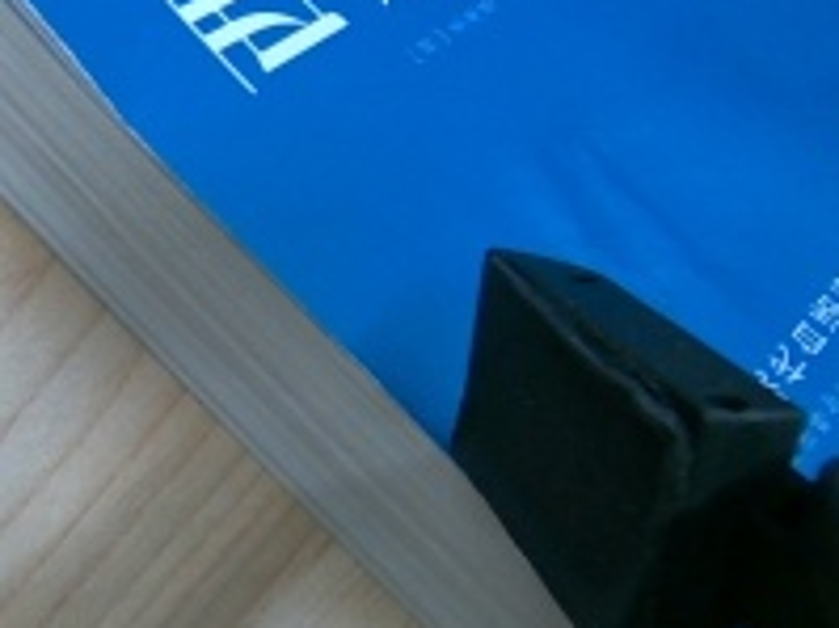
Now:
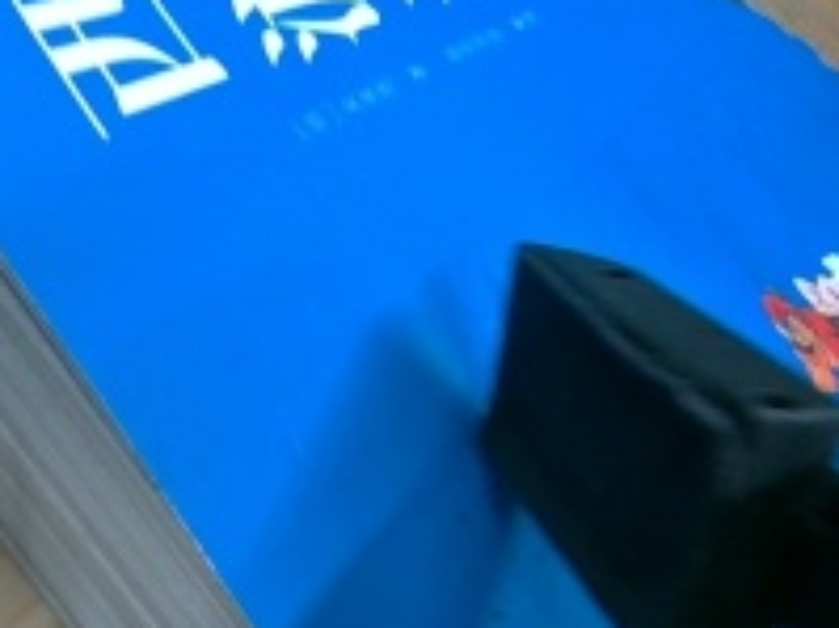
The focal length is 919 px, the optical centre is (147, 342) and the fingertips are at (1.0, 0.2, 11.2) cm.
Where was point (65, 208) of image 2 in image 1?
[236, 144]
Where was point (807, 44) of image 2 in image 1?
out of view
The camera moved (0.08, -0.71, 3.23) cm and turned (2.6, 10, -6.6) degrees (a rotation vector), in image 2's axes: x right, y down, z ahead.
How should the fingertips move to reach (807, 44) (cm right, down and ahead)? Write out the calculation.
In image 1: out of view, so can't triangulate
Estimated depth ~ 17.9 cm
Right of the camera ~ 13.0 cm
Down from the camera ~ -5.9 cm
From the fingertips = (right, down, depth) - fingertips = (13.0, -5.9, 17.9) - (1.0, 0.2, 11.2) = (12.0, -6.1, 6.7) cm
Between the fingers? no
